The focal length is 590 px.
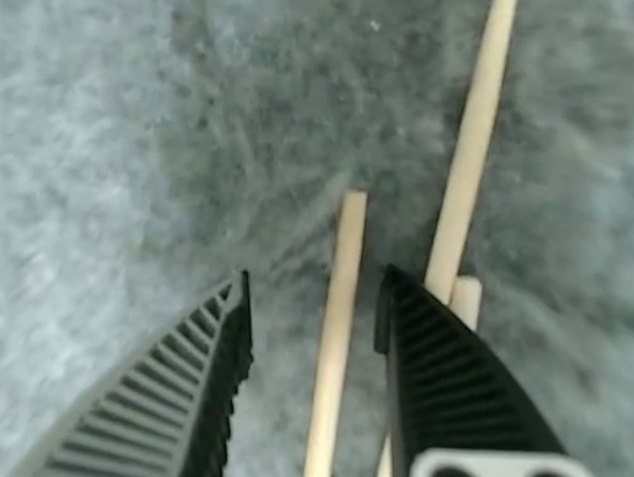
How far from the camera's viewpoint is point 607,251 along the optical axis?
11.7 centimetres

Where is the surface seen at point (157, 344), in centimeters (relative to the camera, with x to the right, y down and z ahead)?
(-2.8, 1.8, 10.3)

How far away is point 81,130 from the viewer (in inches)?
4.79

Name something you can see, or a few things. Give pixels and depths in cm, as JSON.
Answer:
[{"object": "loose chopsticks", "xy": [335, 353], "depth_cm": 12.6}]

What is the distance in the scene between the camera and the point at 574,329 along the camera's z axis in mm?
122

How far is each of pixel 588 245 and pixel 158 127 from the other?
0.09 meters

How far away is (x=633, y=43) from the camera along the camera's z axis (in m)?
0.11

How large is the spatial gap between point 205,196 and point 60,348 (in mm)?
50

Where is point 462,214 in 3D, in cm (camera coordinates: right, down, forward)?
(2.9, -0.5, 11.7)

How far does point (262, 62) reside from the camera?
0.375 feet

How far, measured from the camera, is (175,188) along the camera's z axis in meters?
0.12

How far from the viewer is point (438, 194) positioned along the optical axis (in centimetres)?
11.8

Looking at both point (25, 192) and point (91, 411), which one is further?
point (25, 192)

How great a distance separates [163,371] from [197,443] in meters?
0.01

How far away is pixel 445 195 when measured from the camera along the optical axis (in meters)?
0.12

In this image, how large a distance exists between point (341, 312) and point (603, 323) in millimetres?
53
